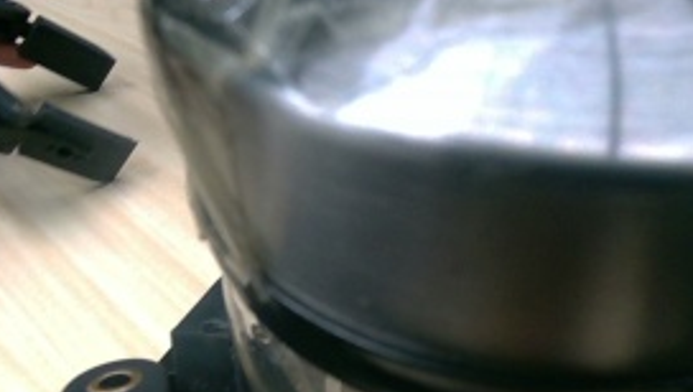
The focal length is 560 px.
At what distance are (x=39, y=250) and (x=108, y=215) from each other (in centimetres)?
2.7

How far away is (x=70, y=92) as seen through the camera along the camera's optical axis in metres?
0.322

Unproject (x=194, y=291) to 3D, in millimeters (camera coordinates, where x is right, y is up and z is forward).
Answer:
(-51, -33, 197)

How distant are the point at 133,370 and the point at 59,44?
273 millimetres

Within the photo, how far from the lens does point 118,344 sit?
0.589 feet

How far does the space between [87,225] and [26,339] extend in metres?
0.056

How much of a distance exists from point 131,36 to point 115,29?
0.017 m

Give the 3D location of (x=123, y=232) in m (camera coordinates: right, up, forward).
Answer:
(-0.084, -0.015, 0.226)

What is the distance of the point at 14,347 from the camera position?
0.182m

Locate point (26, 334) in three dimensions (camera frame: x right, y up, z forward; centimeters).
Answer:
(-9.9, -4.4, 18.5)

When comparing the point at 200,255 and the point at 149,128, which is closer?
the point at 200,255

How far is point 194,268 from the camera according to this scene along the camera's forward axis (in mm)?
207

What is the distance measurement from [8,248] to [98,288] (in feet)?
0.144

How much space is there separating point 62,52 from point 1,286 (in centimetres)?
14.4

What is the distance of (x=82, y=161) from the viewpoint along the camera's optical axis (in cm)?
23.4

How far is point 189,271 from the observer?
0.205 metres

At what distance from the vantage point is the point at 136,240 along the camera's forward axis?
222 mm

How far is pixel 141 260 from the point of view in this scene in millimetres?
212

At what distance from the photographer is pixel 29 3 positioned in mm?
433
